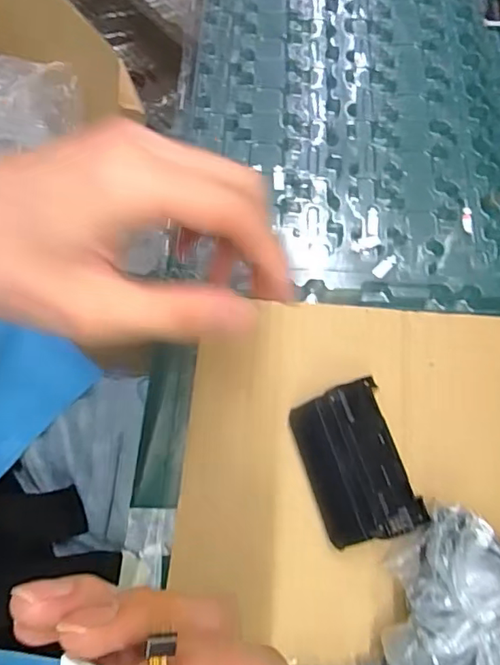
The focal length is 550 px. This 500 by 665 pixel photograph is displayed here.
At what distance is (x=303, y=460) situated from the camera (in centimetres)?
27.6

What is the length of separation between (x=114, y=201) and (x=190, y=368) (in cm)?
12.2

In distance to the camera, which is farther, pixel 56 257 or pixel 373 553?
pixel 373 553

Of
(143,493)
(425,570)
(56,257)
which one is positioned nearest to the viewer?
(56,257)

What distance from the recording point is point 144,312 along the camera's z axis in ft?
0.668

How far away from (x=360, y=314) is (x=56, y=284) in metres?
0.165

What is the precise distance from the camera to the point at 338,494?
260mm

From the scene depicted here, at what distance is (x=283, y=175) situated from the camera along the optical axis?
0.333 metres

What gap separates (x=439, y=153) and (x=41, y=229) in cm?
25.2

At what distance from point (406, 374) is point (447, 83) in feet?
0.686

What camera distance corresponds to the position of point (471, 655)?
227 millimetres

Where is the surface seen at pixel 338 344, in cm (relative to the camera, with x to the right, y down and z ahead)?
(4.8, 0.6, 29.4)

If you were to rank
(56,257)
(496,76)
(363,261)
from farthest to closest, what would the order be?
(496,76)
(363,261)
(56,257)

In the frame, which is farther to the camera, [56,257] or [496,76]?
[496,76]

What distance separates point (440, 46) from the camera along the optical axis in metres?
0.365

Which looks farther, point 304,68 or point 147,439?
point 304,68

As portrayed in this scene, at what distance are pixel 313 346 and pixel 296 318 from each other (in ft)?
0.057

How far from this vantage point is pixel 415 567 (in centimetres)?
25.2

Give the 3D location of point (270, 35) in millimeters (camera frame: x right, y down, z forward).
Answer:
(14, -211, 372)

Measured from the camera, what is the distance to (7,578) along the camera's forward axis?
0.346 metres

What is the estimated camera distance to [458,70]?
1.171 feet

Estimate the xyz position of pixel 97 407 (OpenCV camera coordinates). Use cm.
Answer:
(-11.3, 5.5, 42.3)

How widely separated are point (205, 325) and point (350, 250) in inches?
5.30
